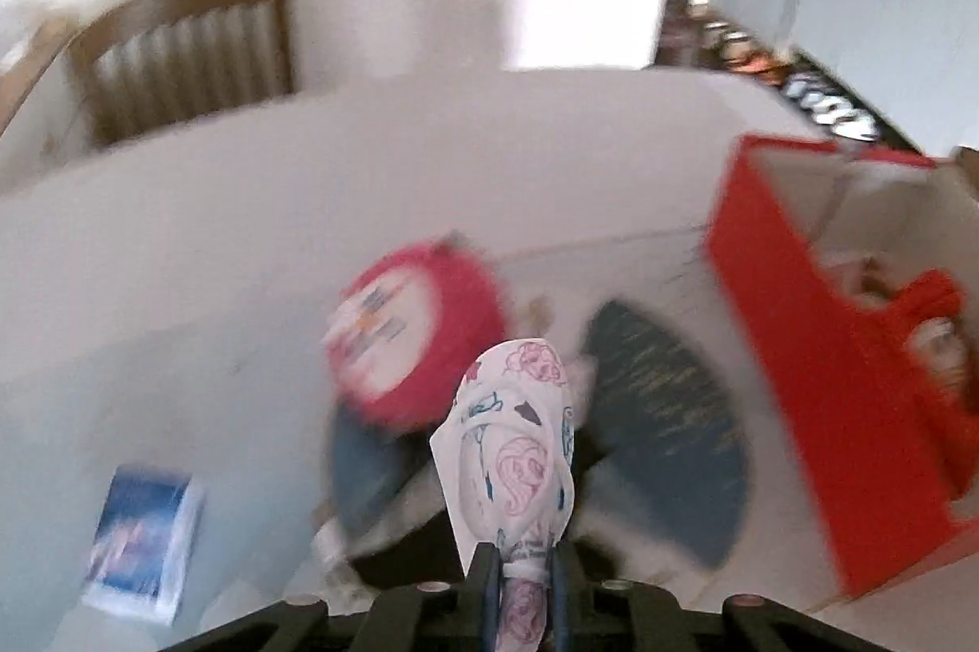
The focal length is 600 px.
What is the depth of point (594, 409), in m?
0.357
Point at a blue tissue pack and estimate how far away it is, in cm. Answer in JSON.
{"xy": [142, 530], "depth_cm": 26.5}
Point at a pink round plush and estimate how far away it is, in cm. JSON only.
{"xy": [418, 339], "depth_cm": 29.0}
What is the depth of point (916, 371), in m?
0.268
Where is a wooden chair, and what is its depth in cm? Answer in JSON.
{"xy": [186, 67], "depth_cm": 90.5}
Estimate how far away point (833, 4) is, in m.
1.814
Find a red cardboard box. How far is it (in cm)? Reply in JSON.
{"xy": [793, 395], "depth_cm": 34.8}
